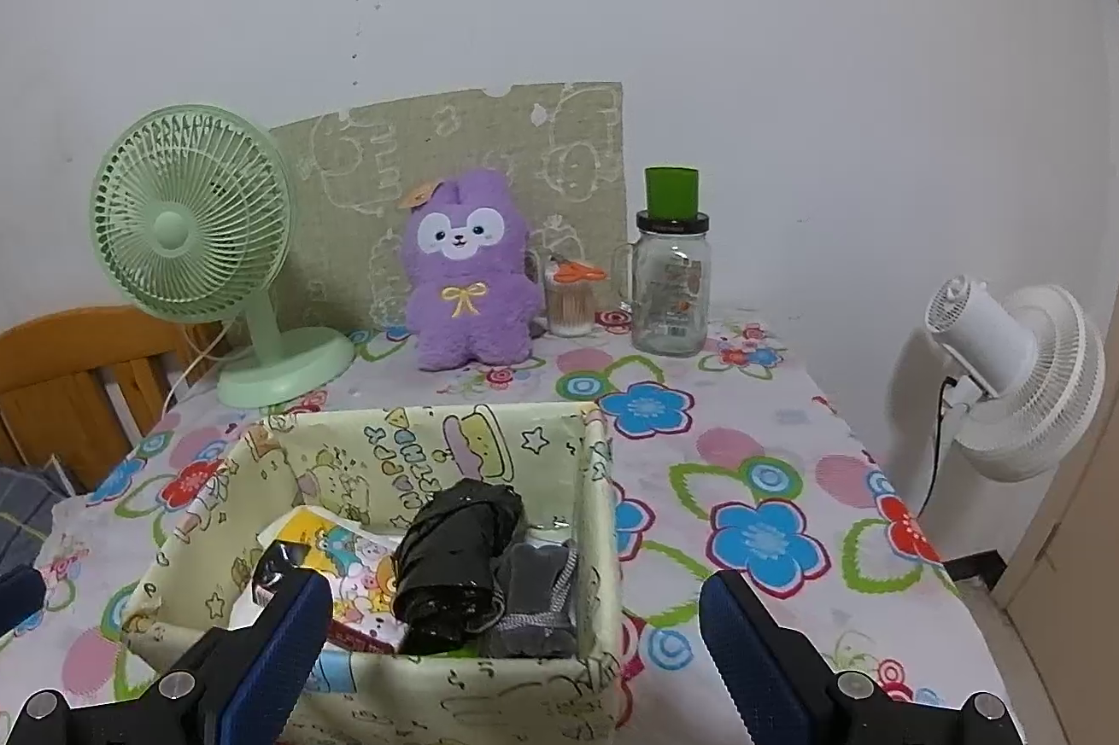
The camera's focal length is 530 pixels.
**Is the horizontal gap from the green desk fan to the left edge bigger than half the image width?**
no

**If someone meant to list the purple plush toy and the green desk fan from left to right but mistakenly went right to left, which would they name first, the green desk fan or the purple plush toy?**
the purple plush toy

